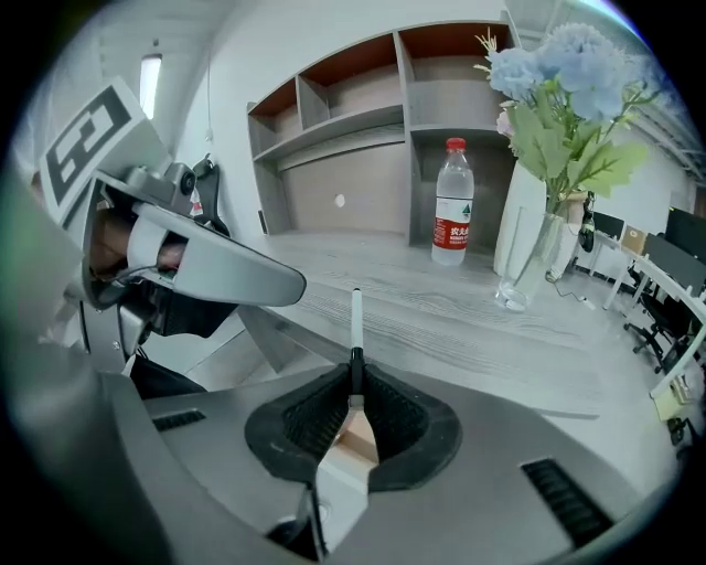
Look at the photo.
range the spot at pixel (228, 183) to the spot at pixel (442, 258) (centimetres): 156
range the spot at pixel (393, 161) to the spot at pixel (340, 347) (centimetres): 52
range the spot at pixel (509, 284) to the spot at pixel (239, 336) (centimetres): 105
more distant of the spot at pixel (509, 284) / the spot at pixel (228, 183): spot at pixel (228, 183)
distance from camera to the spot at pixel (239, 336) (centimetres): 77
closer to camera (the spot at pixel (340, 347) vs the spot at pixel (393, 161)): spot at pixel (340, 347)
